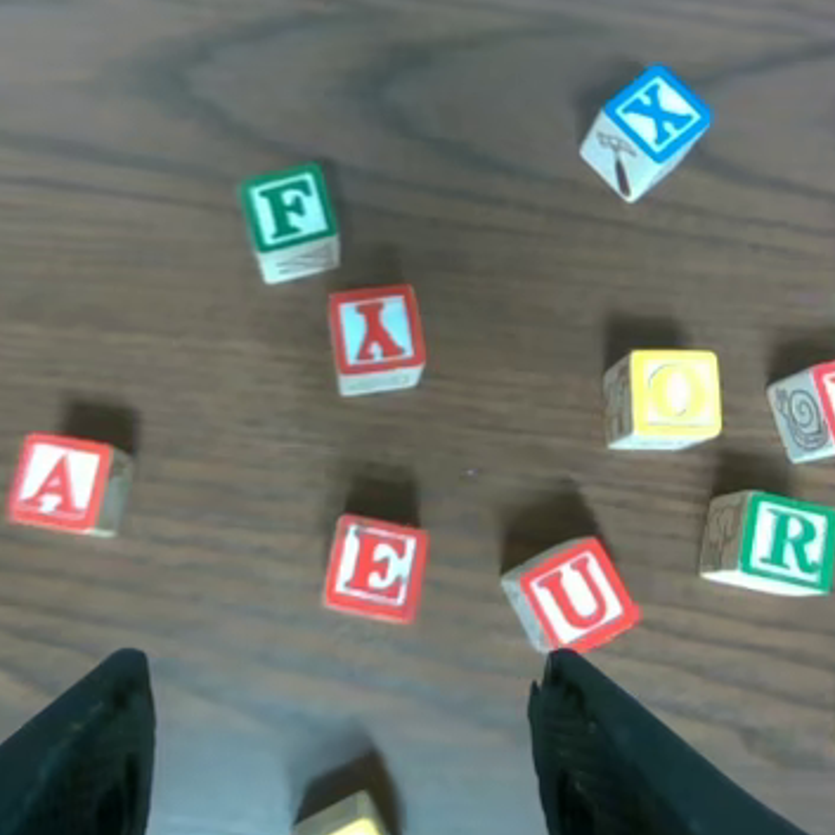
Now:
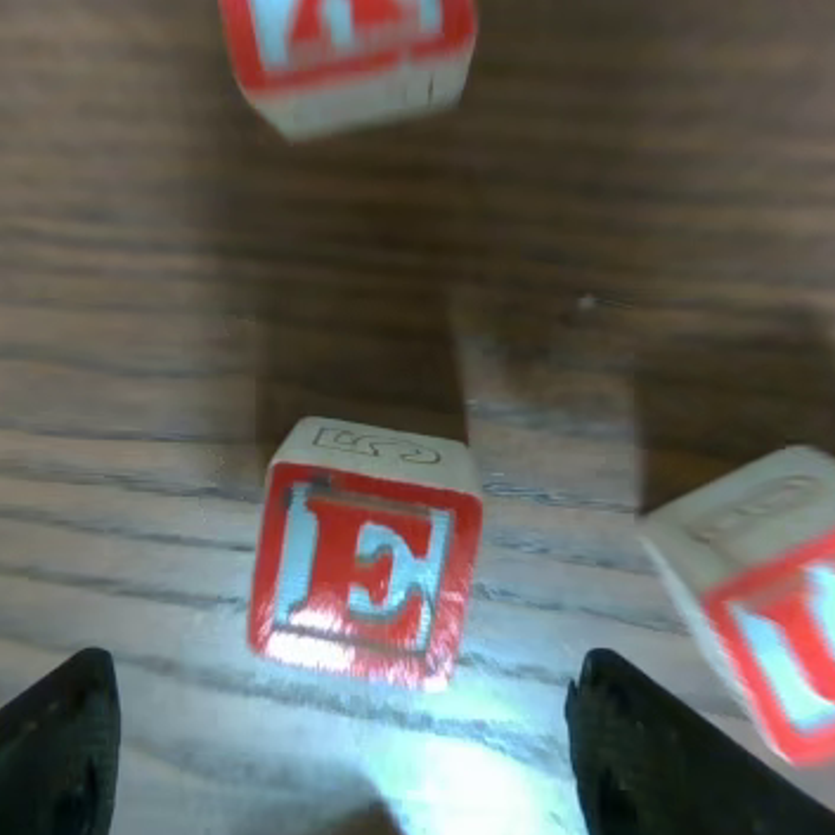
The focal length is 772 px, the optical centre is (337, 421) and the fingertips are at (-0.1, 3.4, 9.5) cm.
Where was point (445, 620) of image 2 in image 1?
[411, 592]
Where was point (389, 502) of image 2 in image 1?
[389, 534]
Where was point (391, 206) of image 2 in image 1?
[388, 427]
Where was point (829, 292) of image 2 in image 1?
[573, 472]
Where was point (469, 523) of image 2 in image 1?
[422, 547]
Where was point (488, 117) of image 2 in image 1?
[428, 392]
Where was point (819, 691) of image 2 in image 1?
[568, 623]
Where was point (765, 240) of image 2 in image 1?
[543, 449]
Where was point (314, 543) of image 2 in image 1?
[357, 551]
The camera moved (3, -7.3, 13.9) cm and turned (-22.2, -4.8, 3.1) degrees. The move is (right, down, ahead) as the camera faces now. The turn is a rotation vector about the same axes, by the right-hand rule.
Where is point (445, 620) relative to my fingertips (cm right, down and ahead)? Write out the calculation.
Same point in image 1: (411, 592)
Lens distortion: small
Corrected for the turn = (411, 592) rotated by (22.2, 4.8, -3.1) degrees = (478, 283)
Shift in y = 283 − 620 = -337 px
Pixels from centre = 283 − 421 = -138 px
Depth = (focal length × move down − pixels from centre × move ahead) / shift = (772 × (-7.3) − (-138) × 13.9) / (-337) = (-5635.6 − (-1918.2)) / (-337) = -3717.4 / (-337) = 11.0 cm
Right of the camera = (x − centre x) × depth / focal length = (445 − 337) × 11.0 / 772 = 1.5 cm
Down from the camera = (y − centre y) × depth / focal length = (620 − 421) × 11.0 / 772 = 2.8 cm
From the fingertips = (right, down, depth) − fingertips = (1.5, 2.8, 11.0) − (-0.1, 3.4, 9.5) = (1.6, -0.6, 1.5) cm
If I closed now, would that point be between the fingertips? no
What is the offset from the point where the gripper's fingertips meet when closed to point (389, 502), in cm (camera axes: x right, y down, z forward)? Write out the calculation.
Same point in image 1: (389, 534)
Lens distortion: small
Corrected for the turn = (389, 534) rotated by (22.2, 4.8, -3.1) degrees = (455, 225)
Shift in y = 225 − 502 = -277 px
Pixels from centre = 225 − 421 = -196 px
Depth = (focal length × move down − pixels from centre × move ahead) / shift = (772 × (-7.3) − (-196) × 13.9) / (-277) = (-5635.6 − (-2724.4)) / (-277) = -2911.2 / (-277) = 10.5 cm
Right of the camera = (x − centre x) × depth / focal length = (389 − 337) × 10.5 / 772 = 0.7 cm
Down from the camera = (y − centre y) × depth / focal length = (502 − 421) × 10.5 / 772 = 1.1 cm
From the fingertips = (right, down, depth) − fingertips = (0.7, 1.1, 10.5) − (-0.1, 3.4, 9.5) = (0.8, -2.3, 1.0) cm
If I closed now, would that point be between the fingertips? no
